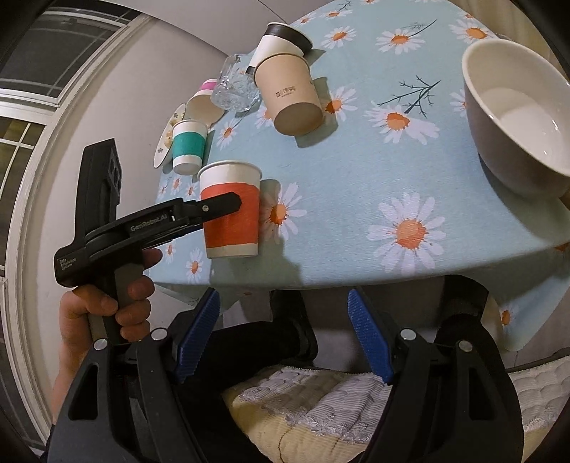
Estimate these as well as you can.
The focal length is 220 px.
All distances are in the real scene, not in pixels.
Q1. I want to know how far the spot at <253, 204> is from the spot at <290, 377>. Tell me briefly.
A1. approx 408 mm

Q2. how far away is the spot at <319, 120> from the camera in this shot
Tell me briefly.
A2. That's 201 mm.

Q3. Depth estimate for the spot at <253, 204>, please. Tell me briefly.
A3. Approximately 216 mm.

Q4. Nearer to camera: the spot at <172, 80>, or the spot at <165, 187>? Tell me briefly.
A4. It's the spot at <165, 187>.

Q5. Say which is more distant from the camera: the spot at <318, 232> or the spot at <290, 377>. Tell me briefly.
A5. It's the spot at <290, 377>.

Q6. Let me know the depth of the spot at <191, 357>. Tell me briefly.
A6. Approximately 74 mm.

